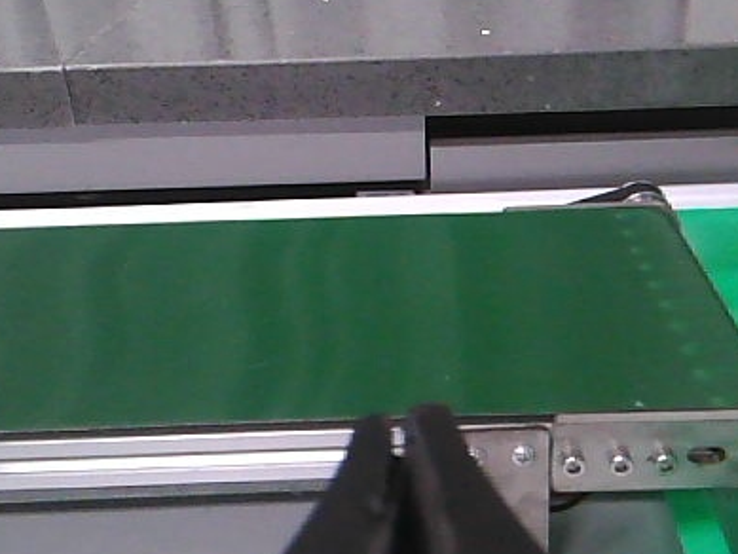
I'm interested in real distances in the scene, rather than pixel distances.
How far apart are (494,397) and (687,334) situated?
7.9 centimetres

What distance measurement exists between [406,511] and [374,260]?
1.004ft

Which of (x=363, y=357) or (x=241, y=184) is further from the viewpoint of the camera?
(x=241, y=184)

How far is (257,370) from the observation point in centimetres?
32.9

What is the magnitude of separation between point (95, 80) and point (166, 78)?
4.3 cm

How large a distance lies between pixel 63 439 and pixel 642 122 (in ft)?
1.411

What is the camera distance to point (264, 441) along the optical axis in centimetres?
30.1

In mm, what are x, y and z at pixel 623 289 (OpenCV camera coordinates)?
(99, 5, 364)

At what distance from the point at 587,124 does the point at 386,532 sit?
550 millimetres

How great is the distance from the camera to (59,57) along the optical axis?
23.43 inches

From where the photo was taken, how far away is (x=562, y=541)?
0.344 m

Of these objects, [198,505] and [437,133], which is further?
[437,133]

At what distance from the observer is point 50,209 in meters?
0.625

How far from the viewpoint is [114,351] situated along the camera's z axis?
345 millimetres

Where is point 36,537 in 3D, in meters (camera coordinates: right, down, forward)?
(-0.125, 0.098, 0.365)

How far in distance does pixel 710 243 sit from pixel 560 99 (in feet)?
0.446

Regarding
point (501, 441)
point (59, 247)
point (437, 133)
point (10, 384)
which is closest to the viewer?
point (501, 441)

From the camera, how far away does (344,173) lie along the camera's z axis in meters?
0.620

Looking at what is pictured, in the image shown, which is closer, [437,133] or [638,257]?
[638,257]

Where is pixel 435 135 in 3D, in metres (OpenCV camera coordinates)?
(0.044, -0.093, 0.608)

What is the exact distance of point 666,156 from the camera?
0.603 metres

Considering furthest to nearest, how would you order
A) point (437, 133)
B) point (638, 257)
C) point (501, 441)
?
point (437, 133)
point (638, 257)
point (501, 441)

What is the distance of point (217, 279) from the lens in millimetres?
387
